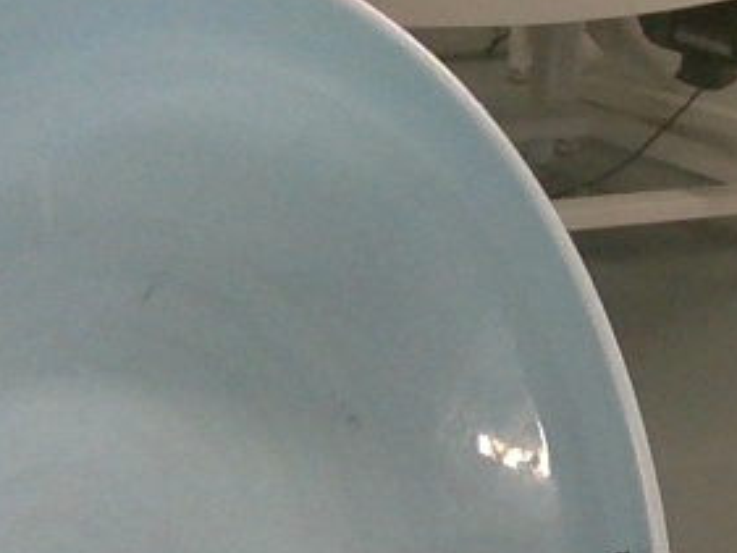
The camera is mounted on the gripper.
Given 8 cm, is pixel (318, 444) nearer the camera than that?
No

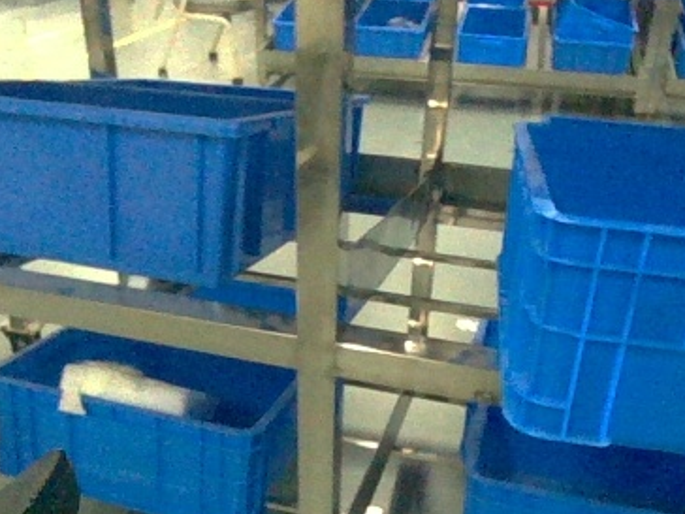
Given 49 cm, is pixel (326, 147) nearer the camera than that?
No

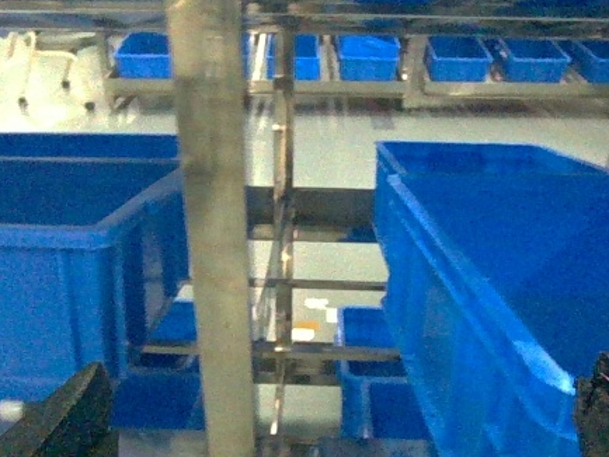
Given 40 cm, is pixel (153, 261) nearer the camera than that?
No

